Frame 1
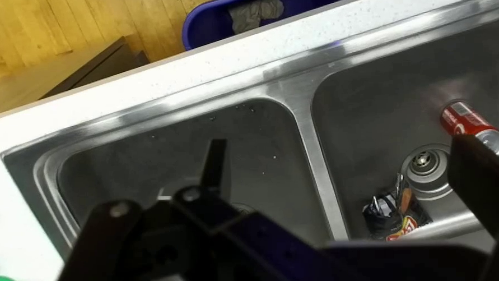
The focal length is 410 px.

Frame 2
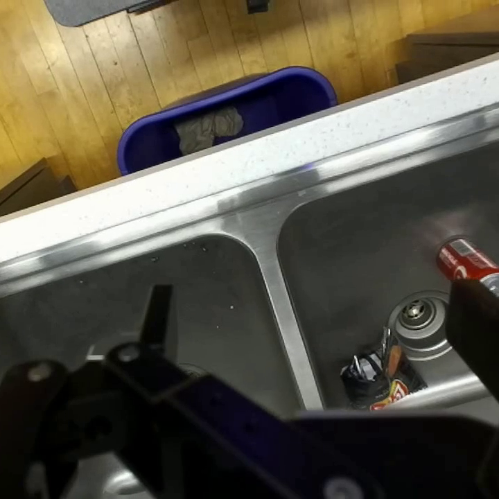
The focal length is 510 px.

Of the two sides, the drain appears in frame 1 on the right.
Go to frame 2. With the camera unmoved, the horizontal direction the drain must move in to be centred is left.
